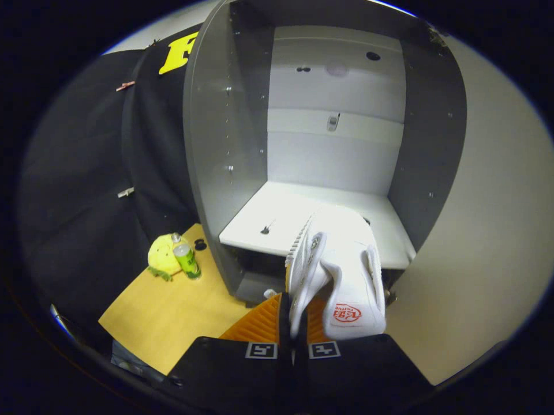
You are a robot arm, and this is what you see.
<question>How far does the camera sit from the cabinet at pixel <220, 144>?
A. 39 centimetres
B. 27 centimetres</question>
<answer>B.</answer>
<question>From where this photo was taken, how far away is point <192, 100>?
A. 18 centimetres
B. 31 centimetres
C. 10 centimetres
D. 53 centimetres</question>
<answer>A.</answer>
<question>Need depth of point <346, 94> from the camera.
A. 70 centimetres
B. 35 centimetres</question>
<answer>B.</answer>
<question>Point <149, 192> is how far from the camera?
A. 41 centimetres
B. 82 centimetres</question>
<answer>B.</answer>
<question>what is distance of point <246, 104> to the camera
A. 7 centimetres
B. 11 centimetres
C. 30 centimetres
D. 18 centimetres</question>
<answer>C.</answer>
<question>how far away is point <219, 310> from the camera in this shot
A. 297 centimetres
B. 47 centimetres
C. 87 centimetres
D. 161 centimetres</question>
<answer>B.</answer>
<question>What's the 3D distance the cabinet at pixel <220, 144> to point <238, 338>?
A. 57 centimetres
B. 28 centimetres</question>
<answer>B.</answer>
